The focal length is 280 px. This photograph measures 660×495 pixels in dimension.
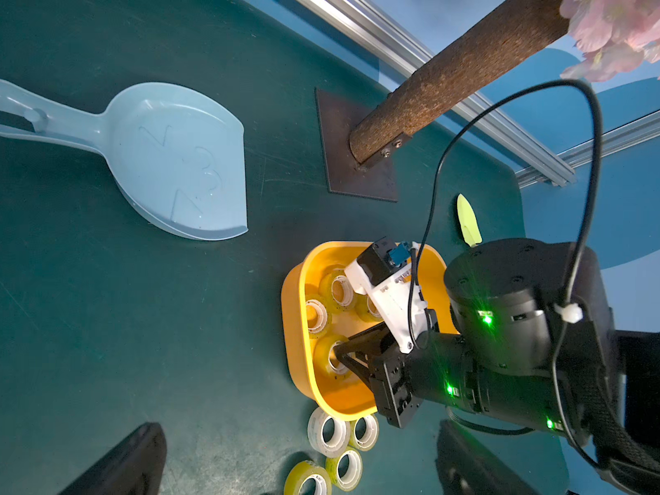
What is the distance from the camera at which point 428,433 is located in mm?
399

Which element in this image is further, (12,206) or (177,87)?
(177,87)

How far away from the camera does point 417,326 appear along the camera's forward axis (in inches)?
9.79

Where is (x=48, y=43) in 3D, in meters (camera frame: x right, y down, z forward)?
(-0.241, -0.164, 0.223)

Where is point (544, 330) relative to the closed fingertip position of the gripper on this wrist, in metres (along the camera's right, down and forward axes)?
(0.118, -0.016, 0.060)

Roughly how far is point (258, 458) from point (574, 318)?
0.268 m

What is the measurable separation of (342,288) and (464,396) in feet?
0.563

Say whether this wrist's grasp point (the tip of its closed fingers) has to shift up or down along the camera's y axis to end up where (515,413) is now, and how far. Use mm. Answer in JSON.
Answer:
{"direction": "down", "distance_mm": 36}

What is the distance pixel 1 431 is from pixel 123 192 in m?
0.176

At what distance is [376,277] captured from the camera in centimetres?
24.8

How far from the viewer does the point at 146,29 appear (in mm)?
277

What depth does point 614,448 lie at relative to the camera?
0.148 meters

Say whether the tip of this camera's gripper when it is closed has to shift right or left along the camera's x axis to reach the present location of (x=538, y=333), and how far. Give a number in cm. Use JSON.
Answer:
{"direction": "right", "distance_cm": 11.6}

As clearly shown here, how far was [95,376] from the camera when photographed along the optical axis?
192 millimetres

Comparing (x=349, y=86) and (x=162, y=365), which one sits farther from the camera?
(x=349, y=86)

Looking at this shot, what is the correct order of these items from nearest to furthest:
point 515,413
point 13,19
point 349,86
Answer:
point 515,413
point 13,19
point 349,86

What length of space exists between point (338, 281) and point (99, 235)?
24.6cm

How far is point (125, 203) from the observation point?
0.231 metres

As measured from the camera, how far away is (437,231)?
1.693 ft

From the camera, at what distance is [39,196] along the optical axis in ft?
0.643

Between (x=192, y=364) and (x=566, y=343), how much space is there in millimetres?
263

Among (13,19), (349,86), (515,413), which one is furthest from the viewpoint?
(349,86)

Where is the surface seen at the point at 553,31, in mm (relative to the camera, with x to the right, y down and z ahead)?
(190, -173, 272)

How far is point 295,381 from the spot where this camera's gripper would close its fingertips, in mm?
198

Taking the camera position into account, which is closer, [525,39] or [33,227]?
[33,227]

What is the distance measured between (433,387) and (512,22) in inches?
11.98

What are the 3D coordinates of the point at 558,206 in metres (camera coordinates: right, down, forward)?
(0.544, -0.090, 0.738)
